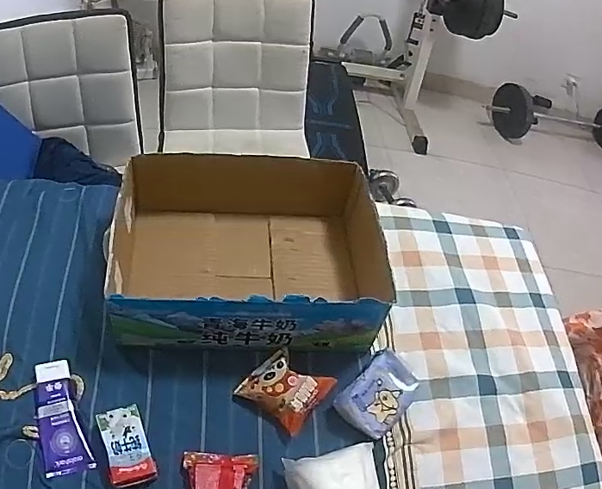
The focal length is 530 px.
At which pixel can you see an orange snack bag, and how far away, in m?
(283, 392), 0.577 m

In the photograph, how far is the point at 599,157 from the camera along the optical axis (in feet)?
8.879

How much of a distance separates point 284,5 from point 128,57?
0.410 m

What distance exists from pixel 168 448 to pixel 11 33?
99.2cm

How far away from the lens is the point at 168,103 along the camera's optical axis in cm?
134.6

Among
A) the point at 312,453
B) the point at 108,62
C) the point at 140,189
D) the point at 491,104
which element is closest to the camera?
the point at 312,453

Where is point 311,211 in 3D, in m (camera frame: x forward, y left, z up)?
(0.809, -0.016, 0.051)

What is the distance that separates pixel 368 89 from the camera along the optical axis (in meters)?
2.529

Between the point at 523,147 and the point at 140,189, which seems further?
the point at 523,147

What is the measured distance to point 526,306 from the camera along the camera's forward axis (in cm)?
78.2

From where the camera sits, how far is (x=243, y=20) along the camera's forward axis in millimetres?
1257

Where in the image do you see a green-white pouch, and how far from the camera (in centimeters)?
(128, 446), 51.2 centimeters

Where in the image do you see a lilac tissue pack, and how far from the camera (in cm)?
[378,396], 59.7 cm

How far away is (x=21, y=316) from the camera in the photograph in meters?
0.614

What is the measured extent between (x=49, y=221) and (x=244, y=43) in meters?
0.784

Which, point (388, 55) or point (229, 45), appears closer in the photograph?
point (229, 45)

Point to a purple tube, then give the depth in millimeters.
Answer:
[62, 424], 526 millimeters

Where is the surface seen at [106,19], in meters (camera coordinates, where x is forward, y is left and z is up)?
(1.062, 0.404, 0.524)

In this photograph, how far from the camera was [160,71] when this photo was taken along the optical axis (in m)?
1.289

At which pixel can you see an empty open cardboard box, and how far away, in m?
(247, 256), 0.746 m

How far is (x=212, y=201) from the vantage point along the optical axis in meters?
0.775

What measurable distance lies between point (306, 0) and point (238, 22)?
0.180 metres
